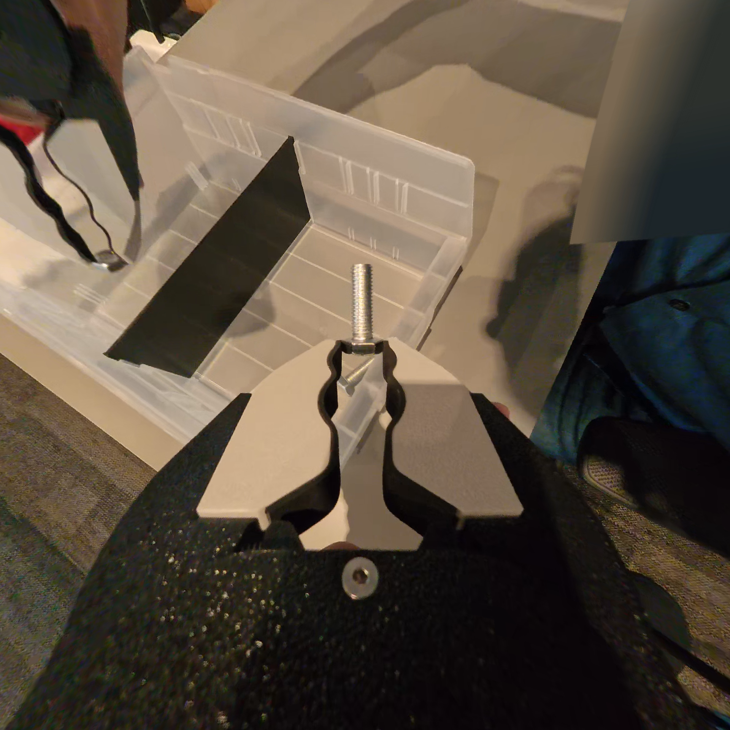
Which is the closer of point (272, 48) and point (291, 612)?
point (291, 612)

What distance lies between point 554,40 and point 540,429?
46.7cm

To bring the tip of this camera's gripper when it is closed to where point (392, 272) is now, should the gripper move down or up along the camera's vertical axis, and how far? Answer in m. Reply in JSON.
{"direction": "up", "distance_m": 0.074}

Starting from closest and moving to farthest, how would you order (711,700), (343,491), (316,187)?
(343,491) → (316,187) → (711,700)

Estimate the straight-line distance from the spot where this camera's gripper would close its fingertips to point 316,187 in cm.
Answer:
18.4

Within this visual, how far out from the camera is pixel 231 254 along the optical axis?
0.229m

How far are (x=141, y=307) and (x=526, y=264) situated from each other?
355 mm

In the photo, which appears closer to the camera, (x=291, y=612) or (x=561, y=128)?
(x=291, y=612)

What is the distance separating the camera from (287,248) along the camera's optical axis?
0.938 feet

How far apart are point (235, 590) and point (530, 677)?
0.042 m

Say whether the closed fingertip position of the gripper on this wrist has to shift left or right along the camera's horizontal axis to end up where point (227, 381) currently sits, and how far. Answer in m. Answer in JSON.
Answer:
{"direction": "left", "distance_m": 0.116}

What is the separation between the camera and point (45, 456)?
110.4cm

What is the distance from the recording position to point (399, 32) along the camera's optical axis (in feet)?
1.215

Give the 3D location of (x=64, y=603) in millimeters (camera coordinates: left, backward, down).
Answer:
(946, -964, 751)

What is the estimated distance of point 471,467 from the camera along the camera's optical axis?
7.1 centimetres

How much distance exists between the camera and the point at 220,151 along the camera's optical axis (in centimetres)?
28.4

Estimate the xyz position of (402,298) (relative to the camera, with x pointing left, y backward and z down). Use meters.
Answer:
(-0.033, -0.269, -0.058)

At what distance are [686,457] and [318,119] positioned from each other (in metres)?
0.395

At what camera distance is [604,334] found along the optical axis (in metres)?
0.372

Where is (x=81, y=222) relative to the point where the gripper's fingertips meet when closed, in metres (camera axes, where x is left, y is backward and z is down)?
(0.242, -0.120, -0.112)

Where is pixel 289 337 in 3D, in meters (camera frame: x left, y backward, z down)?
(0.066, -0.267, -0.024)

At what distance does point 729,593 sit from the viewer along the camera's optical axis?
822 mm

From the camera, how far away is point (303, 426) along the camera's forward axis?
82 mm

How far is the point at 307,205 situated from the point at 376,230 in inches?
2.80

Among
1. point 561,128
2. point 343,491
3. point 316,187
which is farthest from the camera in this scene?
point 561,128

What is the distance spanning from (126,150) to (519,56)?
1.364 feet

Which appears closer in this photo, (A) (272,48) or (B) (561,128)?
(B) (561,128)
